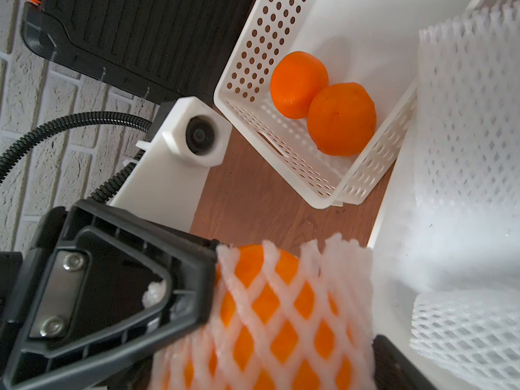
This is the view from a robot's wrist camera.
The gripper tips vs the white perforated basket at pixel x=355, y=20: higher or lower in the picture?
lower
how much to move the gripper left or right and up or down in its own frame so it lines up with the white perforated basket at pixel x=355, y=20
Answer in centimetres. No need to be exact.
right: 10, up: 13
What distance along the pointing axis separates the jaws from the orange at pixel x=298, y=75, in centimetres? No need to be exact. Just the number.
29
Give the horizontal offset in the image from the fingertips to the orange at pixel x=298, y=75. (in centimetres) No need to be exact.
right: 3
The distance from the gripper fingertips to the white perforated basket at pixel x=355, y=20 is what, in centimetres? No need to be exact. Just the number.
37
